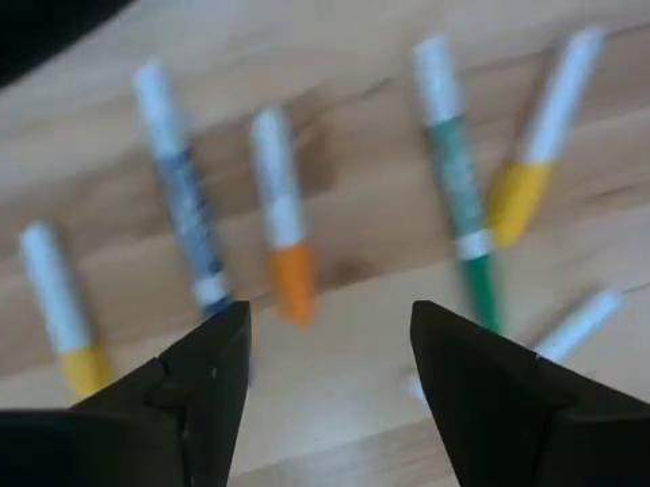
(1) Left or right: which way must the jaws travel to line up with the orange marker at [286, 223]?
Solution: left
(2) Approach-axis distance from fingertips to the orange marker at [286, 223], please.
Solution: 6.5 centimetres
